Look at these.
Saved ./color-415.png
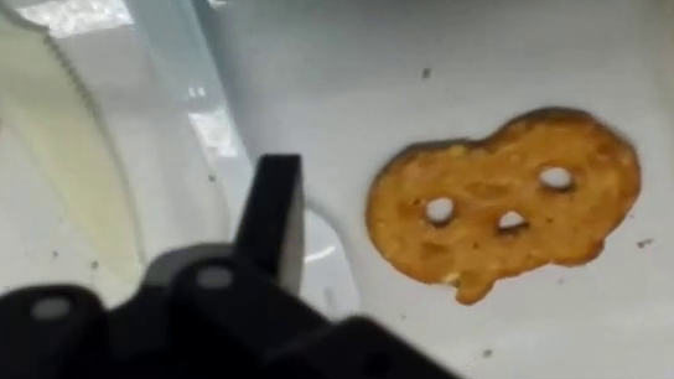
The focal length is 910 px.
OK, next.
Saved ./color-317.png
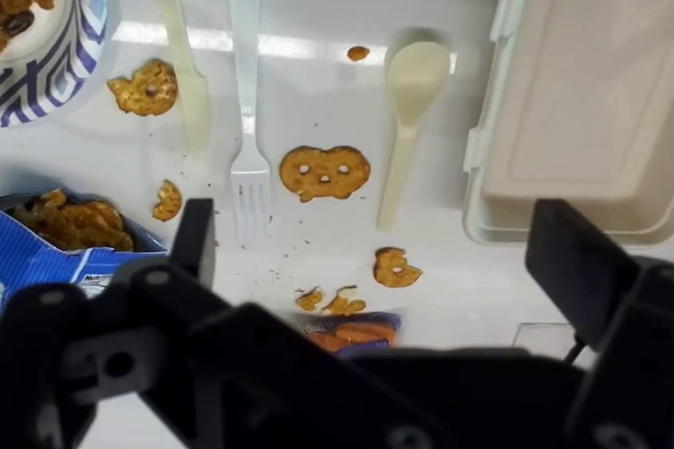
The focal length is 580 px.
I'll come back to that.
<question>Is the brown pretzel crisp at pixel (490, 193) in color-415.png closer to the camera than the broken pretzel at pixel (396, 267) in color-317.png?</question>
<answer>Yes</answer>
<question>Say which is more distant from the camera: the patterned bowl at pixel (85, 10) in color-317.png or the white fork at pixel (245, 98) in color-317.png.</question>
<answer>white fork</answer>
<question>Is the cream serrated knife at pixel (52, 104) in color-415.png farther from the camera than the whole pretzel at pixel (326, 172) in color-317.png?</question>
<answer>No</answer>
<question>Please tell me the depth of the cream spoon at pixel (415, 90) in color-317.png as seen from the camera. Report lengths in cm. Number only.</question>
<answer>36</answer>
